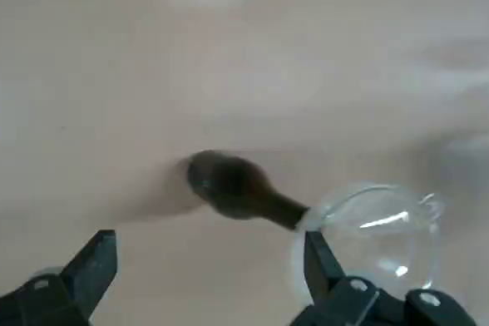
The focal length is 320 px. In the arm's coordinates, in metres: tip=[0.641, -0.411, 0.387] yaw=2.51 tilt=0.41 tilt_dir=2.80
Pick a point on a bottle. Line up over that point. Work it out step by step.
Bottle: at (229, 184)
Where the gripper would land: (136, 160)
Offset right in the picture ≈ 0.103 m
Offset up in the picture ≈ -0.022 m
Picture right, in the arm's axes = (cos(yaw), sin(yaw)) = (cos(2.51), sin(2.51)) = (-0.807, 0.590)
Picture up, in the arm's axes = (-sin(yaw), cos(yaw)) = (-0.590, -0.807)
Move = offset right * picture right + offset up * picture up = 0.103 * (-0.807, 0.590) + (-0.022) * (-0.590, -0.807) = (-0.070, 0.079) m
Goal = tip + move = (0.641, -0.411) + (-0.070, 0.079) = (0.571, -0.332) m
Distance to move = sqrt((-0.070)^2 + 0.079^2) = 0.106 m
Lined up to begin with (within 0.02 m)? 0.106 >= 0.02, so no
